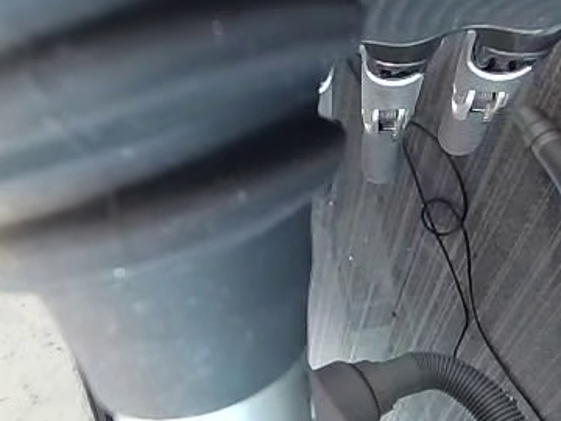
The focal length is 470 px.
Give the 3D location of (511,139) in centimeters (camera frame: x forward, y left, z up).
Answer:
(75.0, -34.9, 10.5)

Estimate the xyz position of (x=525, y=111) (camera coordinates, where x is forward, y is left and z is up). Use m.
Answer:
(0.697, -0.341, 0.135)

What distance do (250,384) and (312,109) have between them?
4.6cm

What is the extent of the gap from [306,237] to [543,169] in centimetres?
74.2

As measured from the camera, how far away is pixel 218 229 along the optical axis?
0.200 feet

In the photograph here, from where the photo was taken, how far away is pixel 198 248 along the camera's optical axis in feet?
0.201

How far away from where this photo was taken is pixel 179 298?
0.066m

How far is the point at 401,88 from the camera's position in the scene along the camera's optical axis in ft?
0.559

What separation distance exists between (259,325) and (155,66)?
0.043 meters

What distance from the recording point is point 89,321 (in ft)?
0.221

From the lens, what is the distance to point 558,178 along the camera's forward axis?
0.617m

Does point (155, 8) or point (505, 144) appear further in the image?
point (505, 144)

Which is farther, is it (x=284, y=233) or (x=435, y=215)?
(x=435, y=215)

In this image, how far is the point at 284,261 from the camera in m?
0.072

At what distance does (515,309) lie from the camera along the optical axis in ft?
2.595

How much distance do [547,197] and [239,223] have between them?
76.1 cm

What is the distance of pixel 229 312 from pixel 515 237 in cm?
79.9

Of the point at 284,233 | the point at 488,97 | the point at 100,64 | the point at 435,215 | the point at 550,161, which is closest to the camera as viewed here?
the point at 100,64

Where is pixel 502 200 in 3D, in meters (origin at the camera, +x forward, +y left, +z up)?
(0.782, -0.353, 0.014)

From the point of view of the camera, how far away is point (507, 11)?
99mm

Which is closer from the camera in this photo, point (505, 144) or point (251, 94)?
point (251, 94)

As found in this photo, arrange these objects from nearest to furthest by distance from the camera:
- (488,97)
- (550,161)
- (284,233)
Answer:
(284,233), (488,97), (550,161)
